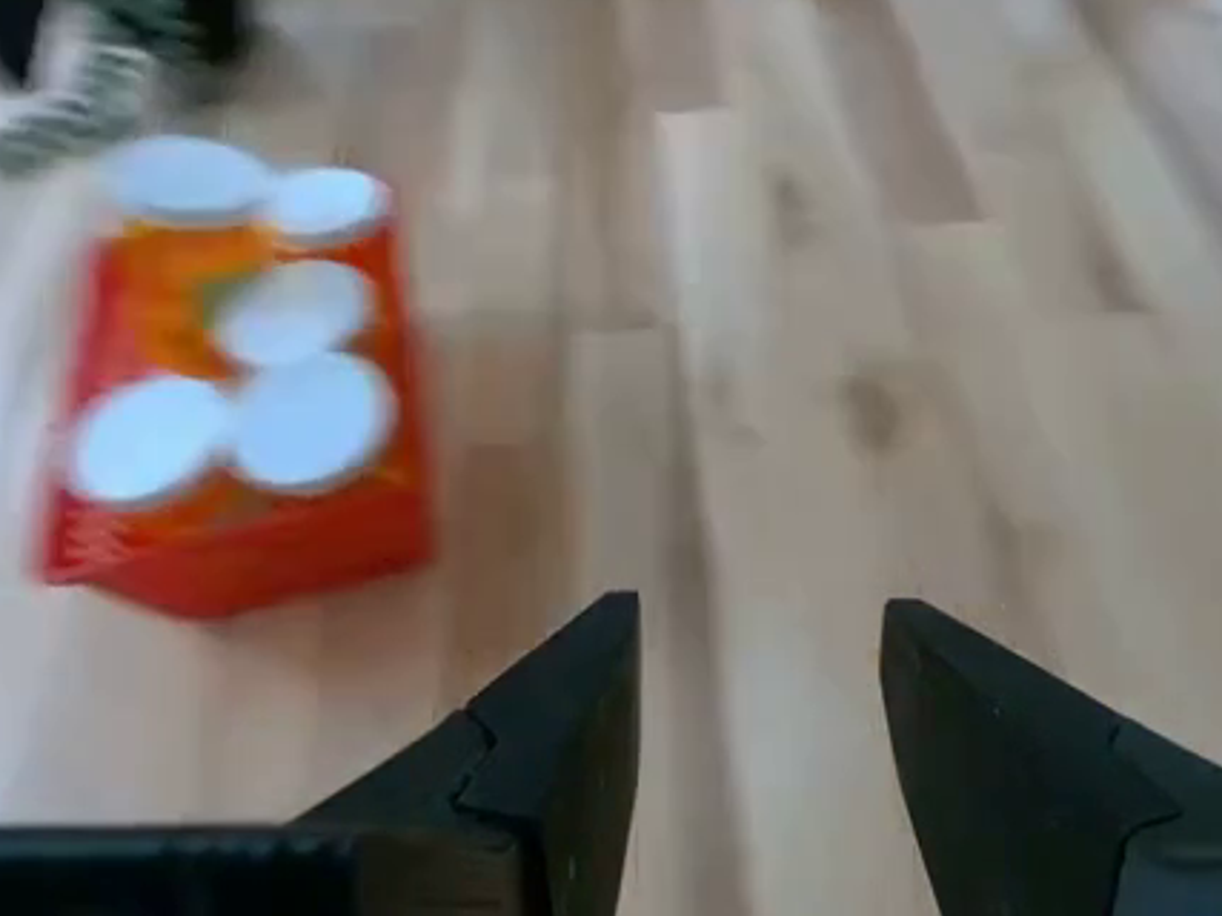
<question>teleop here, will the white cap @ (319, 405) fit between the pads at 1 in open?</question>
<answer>no</answer>
